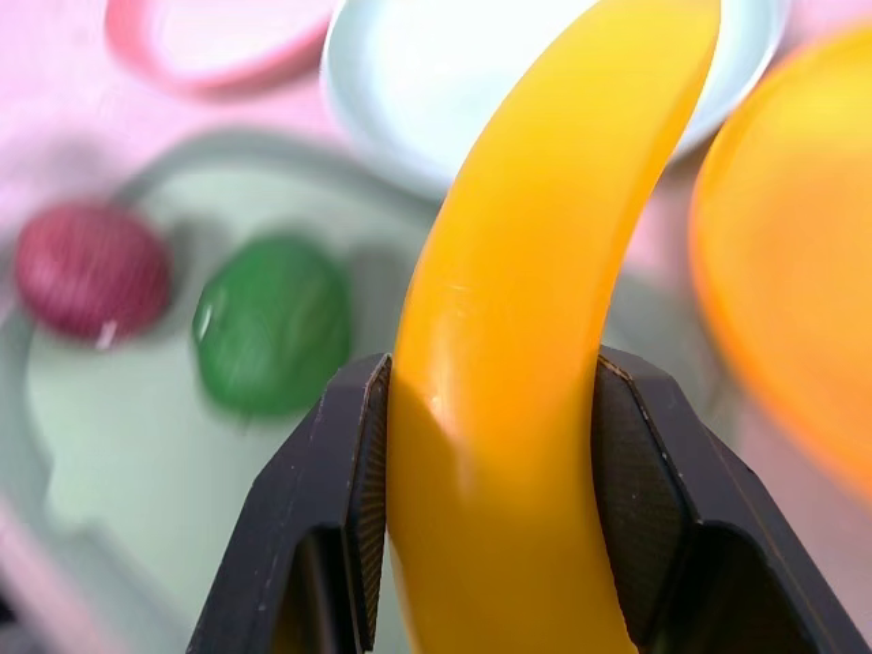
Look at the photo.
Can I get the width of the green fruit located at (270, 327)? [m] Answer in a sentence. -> For the green fruit located at (270, 327), the width is 0.054 metres.
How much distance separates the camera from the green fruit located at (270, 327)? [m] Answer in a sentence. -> Along the camera's viewing axis, the green fruit located at (270, 327) is 0.177 metres out.
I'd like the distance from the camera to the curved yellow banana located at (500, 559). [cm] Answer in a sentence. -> The curved yellow banana located at (500, 559) has a depth from the camera of 7.4 centimetres.
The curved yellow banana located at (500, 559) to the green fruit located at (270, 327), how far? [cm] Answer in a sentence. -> Measured in 3D, the distance from the curved yellow banana located at (500, 559) to the green fruit located at (270, 327) is 12.4 centimetres.
